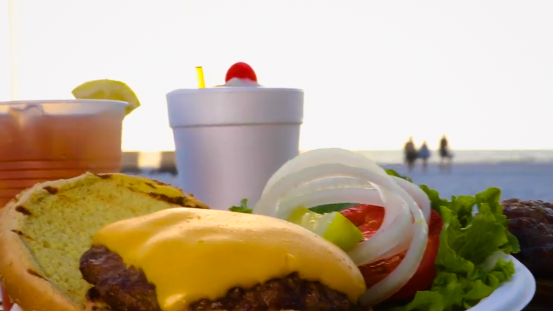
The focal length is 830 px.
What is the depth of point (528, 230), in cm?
46.6
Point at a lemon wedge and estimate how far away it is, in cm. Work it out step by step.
Pixel: (328, 227)
Edges: (292, 212), (361, 239)
Size in pixels = √((361 − 292)² + (239 − 212)²) = 74 px
Actual size ≈ 3.5 cm
Depth = focal length × actual size ÷ size in pixels = 830 × 3.5 ÷ 74 = 39.3 cm
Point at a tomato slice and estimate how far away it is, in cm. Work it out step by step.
Pixel: (389, 264)
Edges: (349, 208), (431, 283)
Size in pixels = √((431 − 349)² + (283 − 208)²) = 111 px
Actual size ≈ 5.5 cm
Depth = focal length × actual size ÷ size in pixels = 830 × 5.5 ÷ 111 = 41.1 cm
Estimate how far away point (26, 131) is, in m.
0.468
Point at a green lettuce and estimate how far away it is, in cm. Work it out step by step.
Pixel: (467, 252)
Edges: (445, 310), (491, 187)
Size in pixels = √((491 − 445)² + (310 − 187)²) = 131 px
Actual size ≈ 6.6 cm
Depth = focal length × actual size ÷ size in pixels = 830 × 6.6 ÷ 131 = 41.8 cm
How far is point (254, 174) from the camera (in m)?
0.545
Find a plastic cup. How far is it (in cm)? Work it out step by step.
Pixel: (233, 139)
Edges: (177, 168), (303, 104)
Size in pixels = √((303 − 177)² + (168 − 104)²) = 141 px
Actual size ≈ 9.3 cm
Depth = focal length × actual size ÷ size in pixels = 830 × 9.3 ÷ 141 = 54.7 cm
